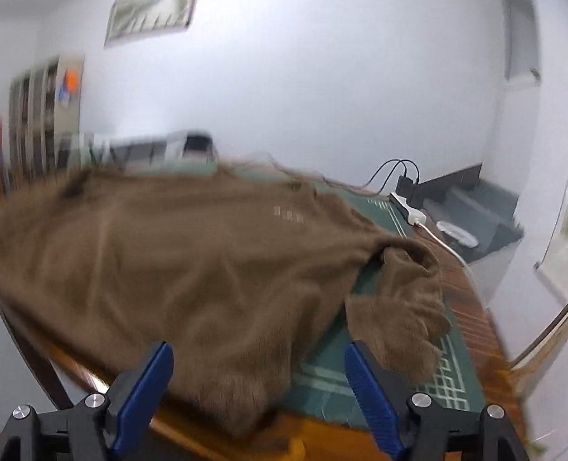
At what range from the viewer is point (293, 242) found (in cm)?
39.7

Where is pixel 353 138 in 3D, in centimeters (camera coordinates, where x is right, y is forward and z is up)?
(58.3, 217.7, 76.8)

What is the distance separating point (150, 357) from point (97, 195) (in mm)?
484

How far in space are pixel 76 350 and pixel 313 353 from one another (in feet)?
0.664

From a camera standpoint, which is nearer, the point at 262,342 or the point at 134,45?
the point at 262,342

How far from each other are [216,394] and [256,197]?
43.6cm

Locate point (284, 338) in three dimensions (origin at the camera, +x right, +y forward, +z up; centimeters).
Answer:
(0.2, 22.0, -9.0)

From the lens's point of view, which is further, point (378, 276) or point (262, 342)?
point (378, 276)

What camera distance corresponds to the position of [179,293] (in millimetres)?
240

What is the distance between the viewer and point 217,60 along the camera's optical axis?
2.156 meters

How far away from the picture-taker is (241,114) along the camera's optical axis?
230.2 cm

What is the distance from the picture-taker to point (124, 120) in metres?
2.534

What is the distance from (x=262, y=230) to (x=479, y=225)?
1664 millimetres

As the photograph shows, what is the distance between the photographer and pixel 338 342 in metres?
0.242

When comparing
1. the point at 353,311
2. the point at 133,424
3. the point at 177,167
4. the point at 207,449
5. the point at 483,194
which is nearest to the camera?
the point at 133,424

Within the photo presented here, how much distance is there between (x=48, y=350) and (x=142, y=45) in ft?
10.470

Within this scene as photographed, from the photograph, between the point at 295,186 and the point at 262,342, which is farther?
the point at 295,186

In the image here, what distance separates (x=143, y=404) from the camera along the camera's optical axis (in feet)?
0.223

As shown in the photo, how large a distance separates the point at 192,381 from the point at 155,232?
0.245 meters

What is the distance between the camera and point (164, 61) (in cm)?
223.1

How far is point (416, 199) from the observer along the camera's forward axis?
75.9cm

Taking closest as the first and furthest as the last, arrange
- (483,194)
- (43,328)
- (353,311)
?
(43,328) < (353,311) < (483,194)

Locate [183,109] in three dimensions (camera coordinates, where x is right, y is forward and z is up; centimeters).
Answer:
(-93.3, 238.7, 119.6)
